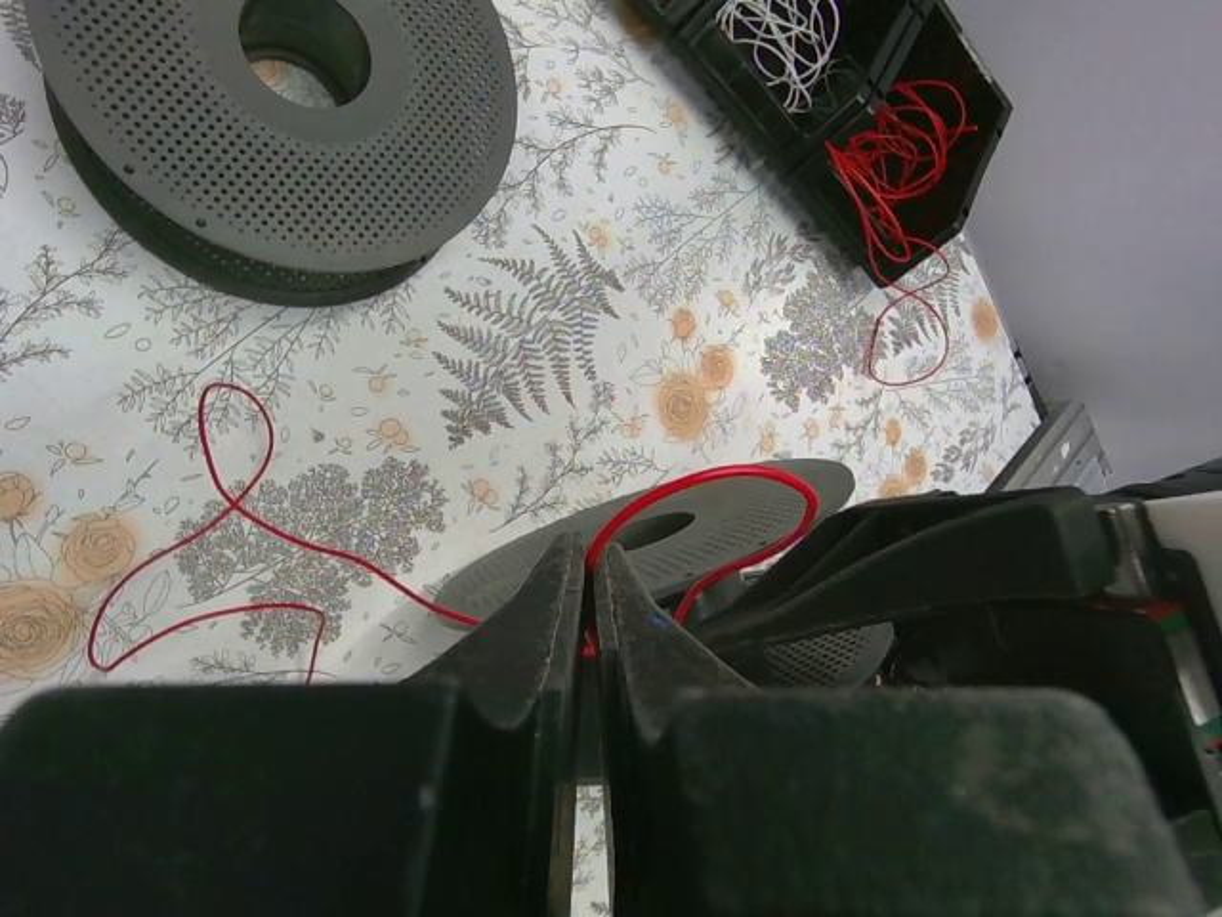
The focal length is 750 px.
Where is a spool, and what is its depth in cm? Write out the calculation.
Pixel: (281, 201)
Edge pixels: (69, 152), (508, 152)
Size in pixels = 508 - 69 = 439 px
Actual size ~ 19.5 cm
Depth = focal length * actual size / size in pixels = 750 * 19.5 / 439 = 33.3 cm
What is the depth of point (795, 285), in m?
0.561
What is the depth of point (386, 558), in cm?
39.1
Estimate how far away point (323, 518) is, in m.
0.376
